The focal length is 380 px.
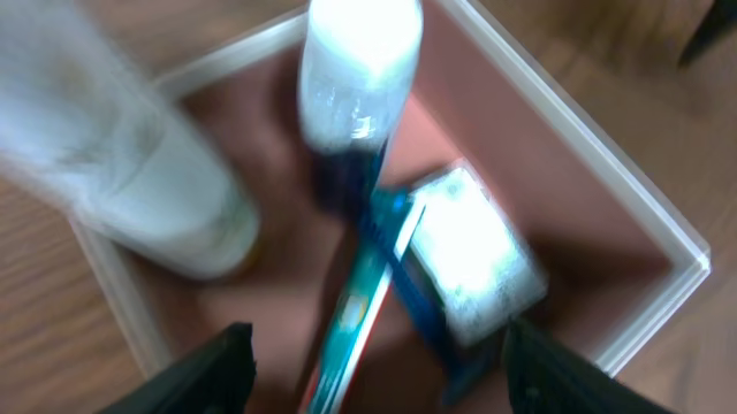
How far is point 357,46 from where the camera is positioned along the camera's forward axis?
12.4cm

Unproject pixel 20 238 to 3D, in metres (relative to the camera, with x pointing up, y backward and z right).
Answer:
(-0.018, -0.212, -0.201)

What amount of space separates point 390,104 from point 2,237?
0.235 meters

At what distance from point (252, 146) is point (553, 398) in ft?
0.682

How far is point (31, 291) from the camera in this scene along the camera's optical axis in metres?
0.204

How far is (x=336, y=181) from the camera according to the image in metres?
0.182

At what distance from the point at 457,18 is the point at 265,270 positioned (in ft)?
0.558

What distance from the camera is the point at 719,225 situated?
0.843ft

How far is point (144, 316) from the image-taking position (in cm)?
12.5

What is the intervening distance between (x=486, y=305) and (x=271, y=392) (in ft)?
0.404

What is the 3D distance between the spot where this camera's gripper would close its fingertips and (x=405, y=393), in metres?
0.130

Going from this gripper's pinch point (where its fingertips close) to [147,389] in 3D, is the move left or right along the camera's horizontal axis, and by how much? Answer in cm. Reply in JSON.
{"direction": "left", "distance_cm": 3.7}

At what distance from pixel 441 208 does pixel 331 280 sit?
0.076m

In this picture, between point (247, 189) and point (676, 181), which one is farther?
point (676, 181)

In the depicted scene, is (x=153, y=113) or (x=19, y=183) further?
(x=19, y=183)

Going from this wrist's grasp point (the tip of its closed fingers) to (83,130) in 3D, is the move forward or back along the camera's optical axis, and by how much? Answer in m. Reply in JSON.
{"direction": "back", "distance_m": 0.022}

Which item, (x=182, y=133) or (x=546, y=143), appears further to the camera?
(x=546, y=143)

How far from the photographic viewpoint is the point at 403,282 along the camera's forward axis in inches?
7.69

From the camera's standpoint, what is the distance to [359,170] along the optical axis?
16.9 cm

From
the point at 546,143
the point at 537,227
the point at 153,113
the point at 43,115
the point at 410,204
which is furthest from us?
the point at 537,227

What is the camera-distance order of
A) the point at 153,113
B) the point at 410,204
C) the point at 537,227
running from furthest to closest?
the point at 537,227 → the point at 410,204 → the point at 153,113

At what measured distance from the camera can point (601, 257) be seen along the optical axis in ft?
0.628

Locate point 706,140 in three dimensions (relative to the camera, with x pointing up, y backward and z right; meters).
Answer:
(0.051, -0.279, 0.253)

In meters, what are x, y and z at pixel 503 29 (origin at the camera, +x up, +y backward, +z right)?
(0.143, -0.297, 0.106)

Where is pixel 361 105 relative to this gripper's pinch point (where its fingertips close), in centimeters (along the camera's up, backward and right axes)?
(7.2, -4.4, -0.3)

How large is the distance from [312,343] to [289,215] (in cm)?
7.6

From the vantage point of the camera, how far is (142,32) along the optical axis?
0.265 m
